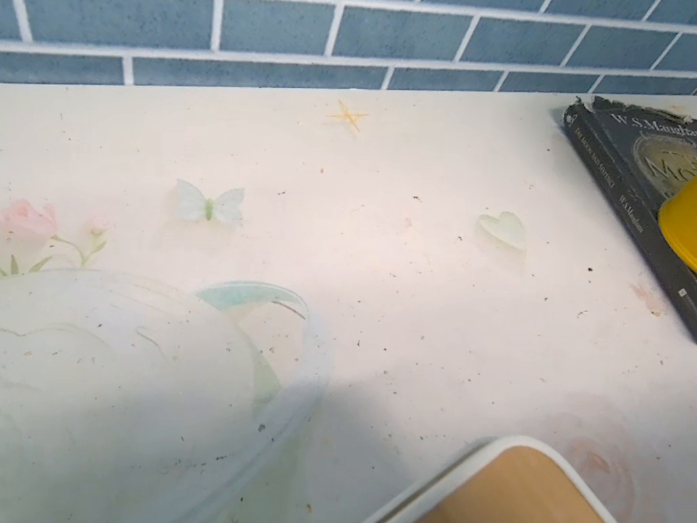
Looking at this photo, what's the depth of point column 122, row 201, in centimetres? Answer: That's 23.9 centimetres.
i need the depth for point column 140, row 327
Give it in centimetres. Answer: About 19.5 centimetres from the camera.
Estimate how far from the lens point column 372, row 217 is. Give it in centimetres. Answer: The depth is 29.2 centimetres.
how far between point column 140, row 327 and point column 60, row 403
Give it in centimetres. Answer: Approximately 4.6 centimetres.
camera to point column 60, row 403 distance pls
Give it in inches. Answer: Its depth is about 6.4 inches.
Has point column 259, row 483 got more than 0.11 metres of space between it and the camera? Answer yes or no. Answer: yes
